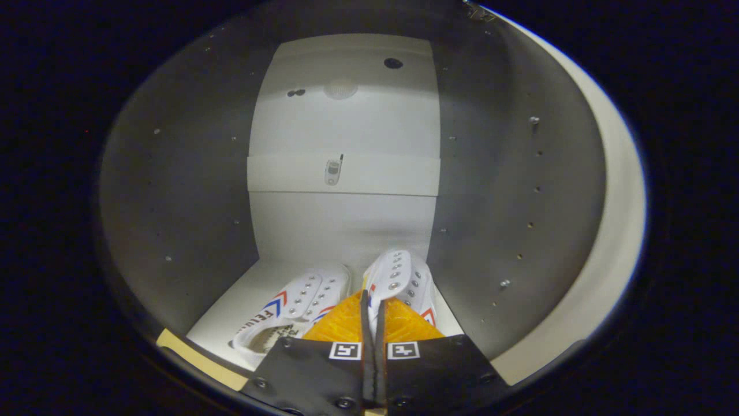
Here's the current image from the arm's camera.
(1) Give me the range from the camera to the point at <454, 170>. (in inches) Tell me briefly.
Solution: The point at <454, 170> sits 9.1 in from the camera.
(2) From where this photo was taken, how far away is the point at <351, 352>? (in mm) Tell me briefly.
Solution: The point at <351, 352> is at a depth of 59 mm.
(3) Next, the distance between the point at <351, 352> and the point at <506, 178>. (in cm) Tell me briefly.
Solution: Taking depth into account, the point at <351, 352> and the point at <506, 178> are 17.3 cm apart.
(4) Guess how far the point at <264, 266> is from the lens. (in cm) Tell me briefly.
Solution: The depth of the point at <264, 266> is 29.8 cm.
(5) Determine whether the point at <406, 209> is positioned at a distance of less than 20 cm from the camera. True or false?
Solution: False
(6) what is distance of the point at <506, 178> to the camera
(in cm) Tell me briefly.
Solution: Looking through the camera, the point at <506, 178> is about 12.9 cm away.
